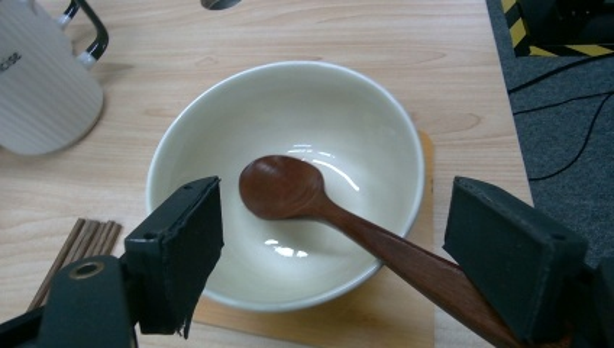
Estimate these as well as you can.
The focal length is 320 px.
Input: closer one? the tan coaster at (377, 321) / the point at (139, 311)
Output: the point at (139, 311)
Input: Where along the depth axis is the dark wooden spoon at (290, 190), counting from the camera in cm?
Output: 15.7 cm
Input: Next: the point at (186, 128) or the point at (62, 255), which is closer to the camera?
Output: the point at (186, 128)
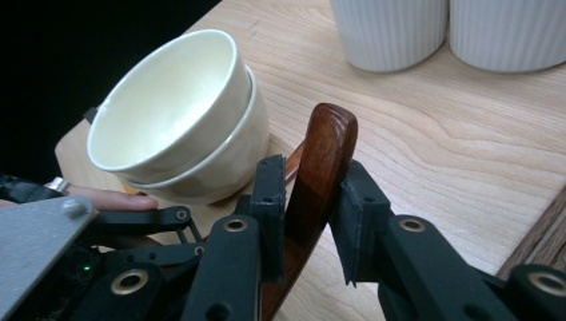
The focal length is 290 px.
Input: closer one? the point at (228, 141) / the stacked cream bowls at (178, 117)
Output: the point at (228, 141)
Input: Where along the depth axis is the dark wooden spoon at (321, 166), counting from the camera in cm?
Output: 8.6 cm
Input: Next: the point at (87, 91) or the point at (84, 177), which is closer to the camera?
Output: the point at (84, 177)
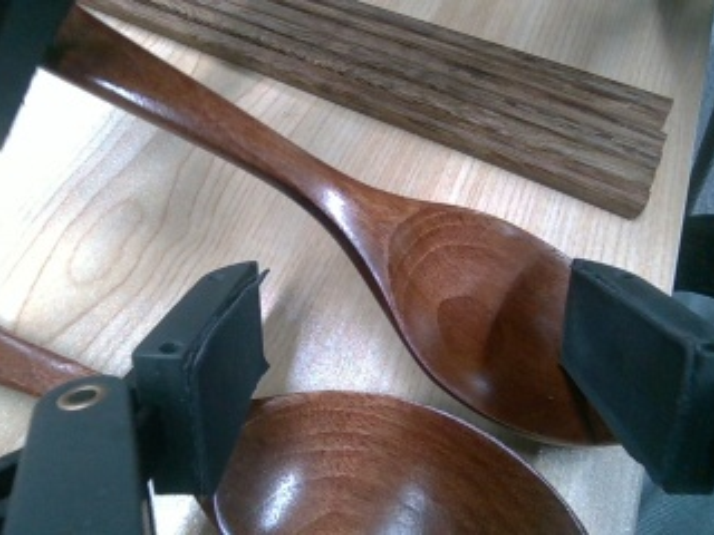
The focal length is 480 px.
Input: Where along the depth axis is the dark wooden spoon at (467, 310), counting from the camera in cm?
Output: 8.7 cm
Input: Next: the point at (491, 246) or the point at (663, 449), which is closer to the camera?
Output: the point at (663, 449)
